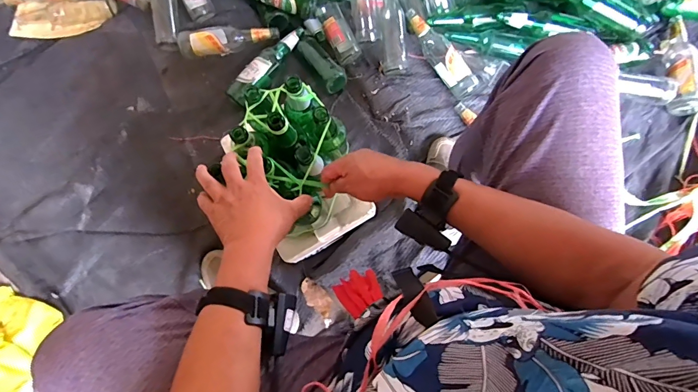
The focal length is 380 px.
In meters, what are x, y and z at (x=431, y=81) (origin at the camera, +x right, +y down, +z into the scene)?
(0.218, -0.305, 0.990)

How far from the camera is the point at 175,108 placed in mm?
980

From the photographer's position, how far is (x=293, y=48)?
0.966 m

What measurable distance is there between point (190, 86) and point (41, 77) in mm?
413

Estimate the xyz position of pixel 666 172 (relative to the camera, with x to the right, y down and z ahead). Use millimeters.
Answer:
(783, -60, 940)

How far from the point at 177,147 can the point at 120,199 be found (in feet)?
0.610

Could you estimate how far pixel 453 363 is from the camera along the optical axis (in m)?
0.286

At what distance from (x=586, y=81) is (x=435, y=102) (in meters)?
0.574

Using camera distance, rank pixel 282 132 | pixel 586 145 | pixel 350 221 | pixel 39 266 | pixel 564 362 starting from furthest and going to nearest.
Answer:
pixel 39 266 → pixel 350 221 → pixel 282 132 → pixel 586 145 → pixel 564 362

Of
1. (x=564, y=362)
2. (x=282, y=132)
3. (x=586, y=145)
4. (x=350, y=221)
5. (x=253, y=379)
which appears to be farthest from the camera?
(x=350, y=221)

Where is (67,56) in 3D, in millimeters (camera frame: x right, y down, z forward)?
(-785, -391, 1018)

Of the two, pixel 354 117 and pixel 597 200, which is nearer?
pixel 597 200

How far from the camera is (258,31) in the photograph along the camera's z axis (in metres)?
0.950

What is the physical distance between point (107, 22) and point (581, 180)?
3.979 feet

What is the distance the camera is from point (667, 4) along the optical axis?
980 millimetres

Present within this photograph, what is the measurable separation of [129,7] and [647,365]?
130.0cm

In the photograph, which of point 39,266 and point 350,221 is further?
point 39,266

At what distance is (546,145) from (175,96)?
906mm

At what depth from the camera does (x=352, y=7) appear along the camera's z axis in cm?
98.8

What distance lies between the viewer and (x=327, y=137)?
64.6cm

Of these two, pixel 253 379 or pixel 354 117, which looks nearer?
pixel 253 379

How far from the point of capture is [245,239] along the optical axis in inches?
17.34

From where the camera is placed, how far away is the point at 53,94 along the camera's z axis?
3.233ft
